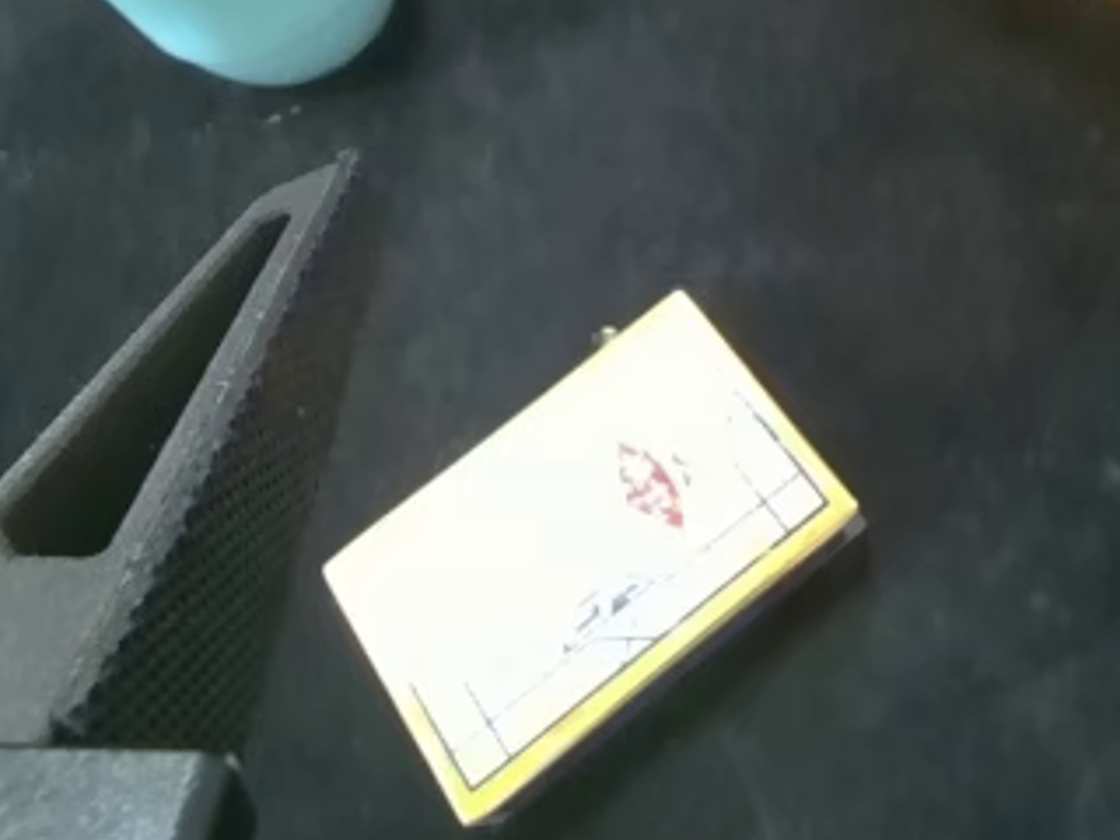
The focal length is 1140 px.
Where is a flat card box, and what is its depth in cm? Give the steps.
Position in the image: (596, 547)
Edge pixels: (397, 704), (776, 400)
Size in pixels = √((776 − 397)² + (704 − 400)²) = 486 px
Actual size ≈ 9.7 cm
Distance = focal length × actual size / size in pixels = 1140 × 9.7 / 486 = 22.8 cm
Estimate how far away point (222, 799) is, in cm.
6.7
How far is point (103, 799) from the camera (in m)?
0.065
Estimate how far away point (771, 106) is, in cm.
28.1
